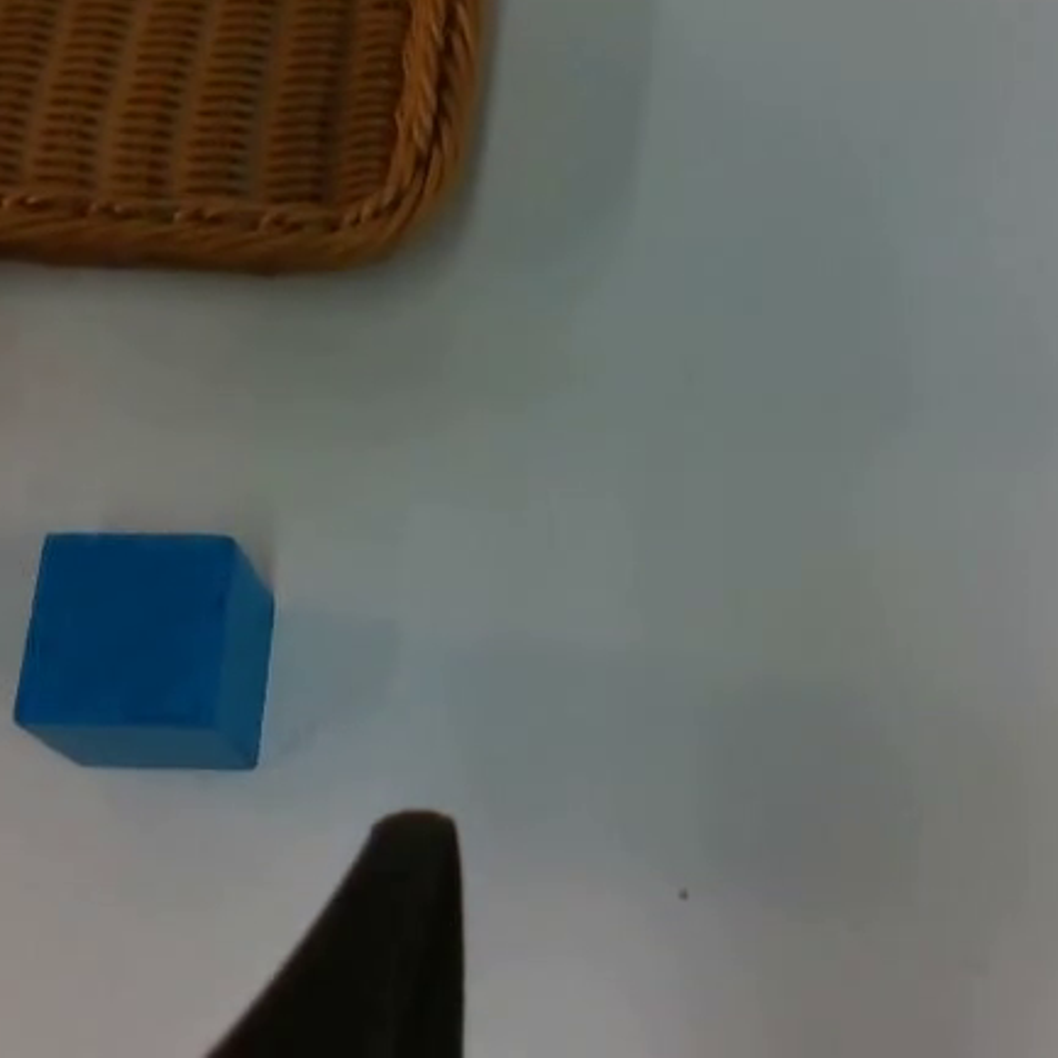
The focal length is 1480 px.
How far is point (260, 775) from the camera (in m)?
0.402
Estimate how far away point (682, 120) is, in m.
0.475
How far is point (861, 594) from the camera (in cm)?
41.0
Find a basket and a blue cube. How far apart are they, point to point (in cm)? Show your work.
Basket: pixel (89, 106), depth: about 47.5 cm
Blue cube: pixel (142, 651), depth: about 36.5 cm
Difference across the image: about 16.9 cm
Depth difference = 47.5 - 36.5 = 11.0 cm
Straight-line distance = sqrt(difference across the image^2 + depth difference^2) = sqrt(16.9^2 + 11.0^2) = 20.2 cm
